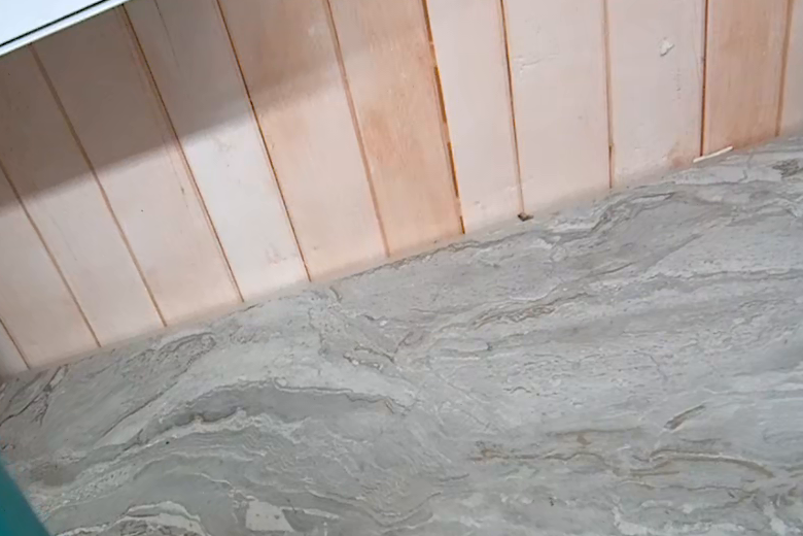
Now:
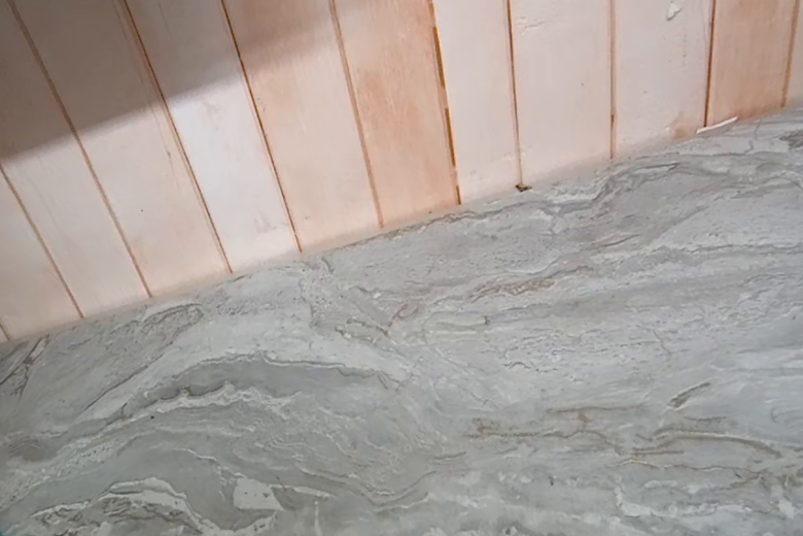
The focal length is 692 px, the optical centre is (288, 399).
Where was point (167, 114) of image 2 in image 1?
[181, 153]
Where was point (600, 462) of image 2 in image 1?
[599, 483]
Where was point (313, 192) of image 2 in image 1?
[321, 223]
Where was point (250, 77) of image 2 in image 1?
[260, 117]
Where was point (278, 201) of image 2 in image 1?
[288, 233]
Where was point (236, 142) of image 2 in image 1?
[247, 178]
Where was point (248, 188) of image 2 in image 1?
[259, 220]
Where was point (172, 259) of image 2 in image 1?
[186, 289]
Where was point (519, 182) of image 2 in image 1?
[521, 212]
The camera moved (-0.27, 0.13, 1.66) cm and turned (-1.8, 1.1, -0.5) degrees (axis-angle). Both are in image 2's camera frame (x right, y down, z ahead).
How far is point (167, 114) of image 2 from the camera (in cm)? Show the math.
Match in image 1: (181, 153)
Lens distortion: small, but non-square pixels can throw off triangulation
Depth by eye ~ 49.7 cm
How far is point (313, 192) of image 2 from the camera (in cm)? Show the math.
Match in image 1: (321, 223)
Lens distortion: small, but non-square pixels can throw off triangulation
Depth by eye ~ 53.7 cm
